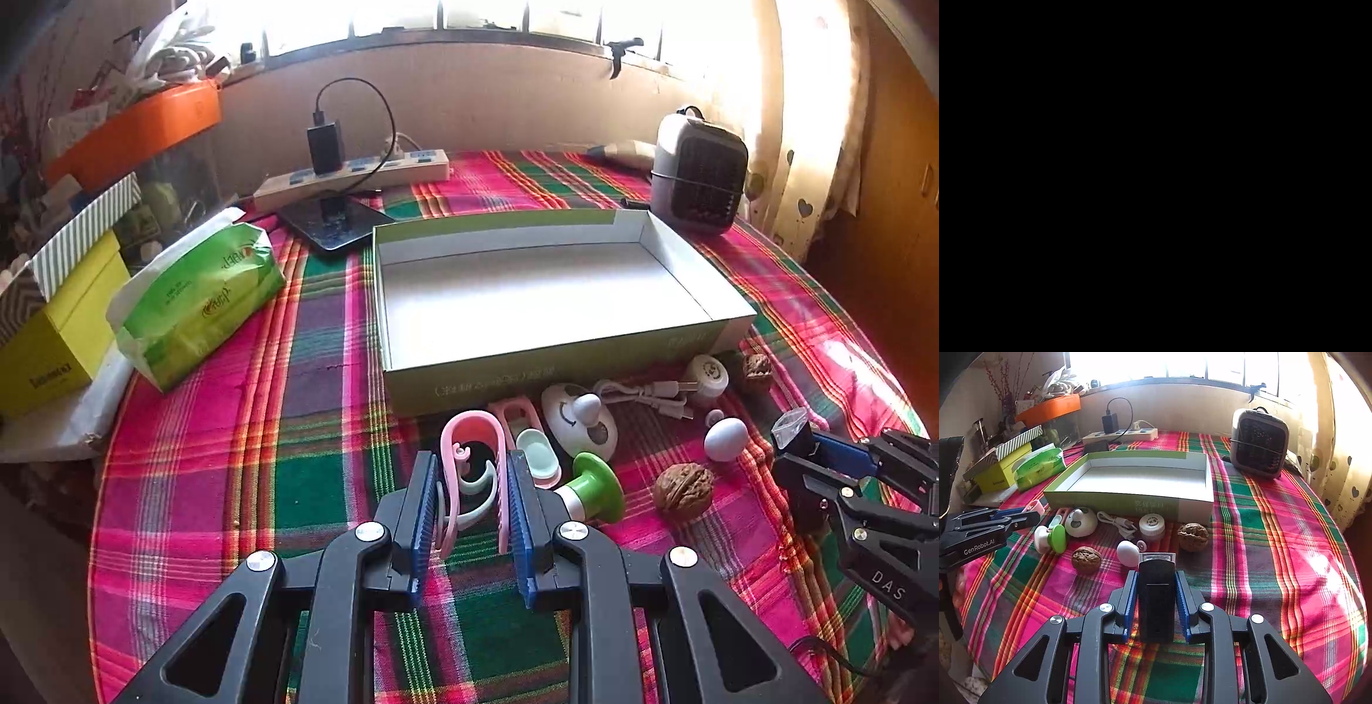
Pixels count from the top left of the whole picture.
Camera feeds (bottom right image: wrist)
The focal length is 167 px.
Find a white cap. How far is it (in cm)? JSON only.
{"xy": [1152, 525], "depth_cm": 17.2}
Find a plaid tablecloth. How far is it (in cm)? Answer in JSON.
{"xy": [1277, 542], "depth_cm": 16.8}
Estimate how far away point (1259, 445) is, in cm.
23.4
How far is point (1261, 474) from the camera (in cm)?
27.0
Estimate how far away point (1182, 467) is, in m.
0.288
